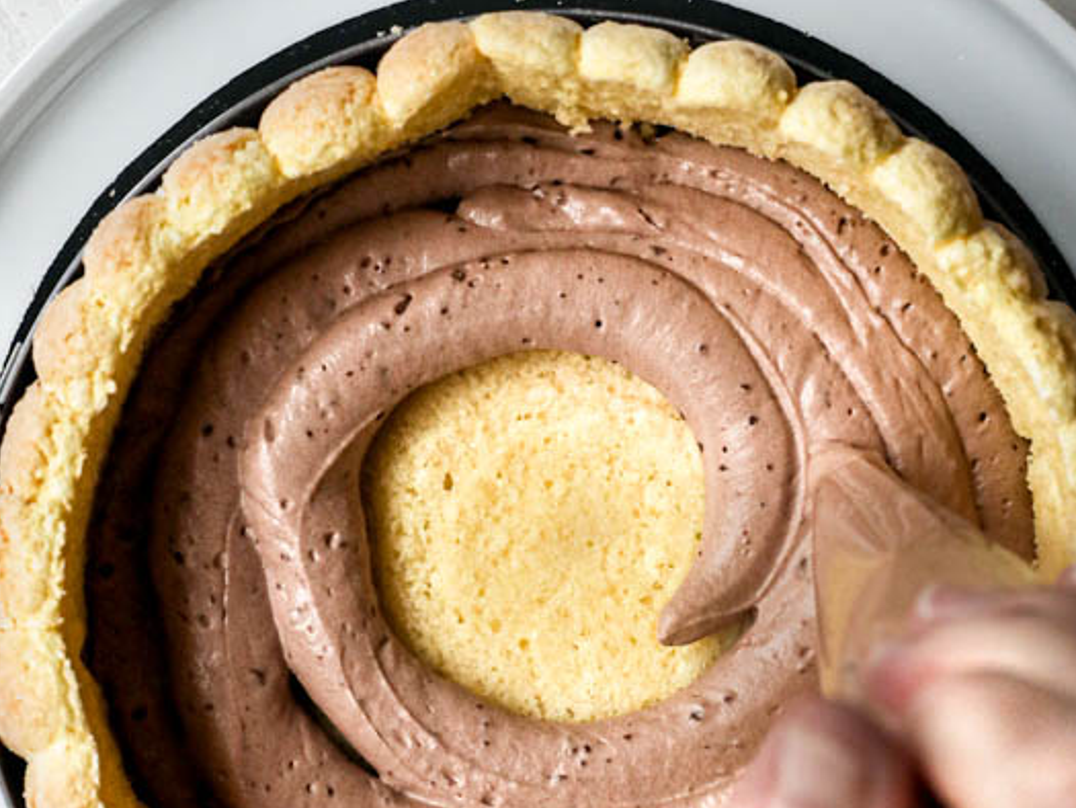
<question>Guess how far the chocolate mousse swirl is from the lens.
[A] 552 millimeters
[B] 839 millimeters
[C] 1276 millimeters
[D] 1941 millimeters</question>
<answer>[A]</answer>
